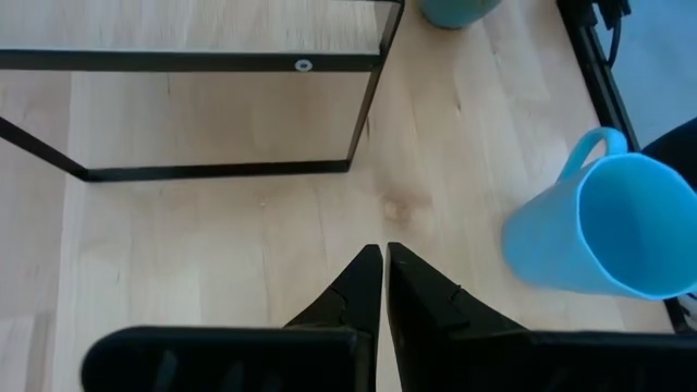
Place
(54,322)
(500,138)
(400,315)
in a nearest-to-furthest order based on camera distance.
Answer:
(400,315) < (54,322) < (500,138)

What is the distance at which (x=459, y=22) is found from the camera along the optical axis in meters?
0.329

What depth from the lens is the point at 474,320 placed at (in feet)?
0.200

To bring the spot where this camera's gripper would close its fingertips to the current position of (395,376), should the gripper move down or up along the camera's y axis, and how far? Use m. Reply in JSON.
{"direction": "down", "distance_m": 0.110}

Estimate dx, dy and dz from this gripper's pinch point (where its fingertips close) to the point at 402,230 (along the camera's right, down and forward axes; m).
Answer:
(0.031, 0.006, 0.177)

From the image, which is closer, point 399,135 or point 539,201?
point 539,201

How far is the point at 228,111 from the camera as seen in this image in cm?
29.4

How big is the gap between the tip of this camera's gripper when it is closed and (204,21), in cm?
12.4

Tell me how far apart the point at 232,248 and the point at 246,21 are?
16.8 cm

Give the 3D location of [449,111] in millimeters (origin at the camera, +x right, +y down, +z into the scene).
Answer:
(89, -80, 322)

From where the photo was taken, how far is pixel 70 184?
26.2cm

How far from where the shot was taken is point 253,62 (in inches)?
5.88

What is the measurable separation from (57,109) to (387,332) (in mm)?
311

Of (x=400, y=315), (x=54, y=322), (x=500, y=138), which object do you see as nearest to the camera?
(x=400, y=315)

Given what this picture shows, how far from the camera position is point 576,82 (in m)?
0.350

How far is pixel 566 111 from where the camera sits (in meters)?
0.339

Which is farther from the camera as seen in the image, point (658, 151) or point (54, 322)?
point (658, 151)

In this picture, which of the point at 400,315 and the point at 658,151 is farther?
the point at 658,151

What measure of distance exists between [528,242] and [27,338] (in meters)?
0.350

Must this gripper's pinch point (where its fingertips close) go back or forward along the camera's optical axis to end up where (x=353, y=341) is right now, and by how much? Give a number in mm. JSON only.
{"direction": "back", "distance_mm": 76}

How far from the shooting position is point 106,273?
249 millimetres

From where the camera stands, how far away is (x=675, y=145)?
0.331m

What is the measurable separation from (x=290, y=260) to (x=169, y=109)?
16.0cm

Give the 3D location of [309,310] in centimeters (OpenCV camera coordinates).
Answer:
(-0.8, 2.0, 6.5)

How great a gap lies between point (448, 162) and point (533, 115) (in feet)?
0.337

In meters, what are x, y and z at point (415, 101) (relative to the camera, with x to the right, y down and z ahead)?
(0.058, -0.089, 0.320)

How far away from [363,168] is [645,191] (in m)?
0.199
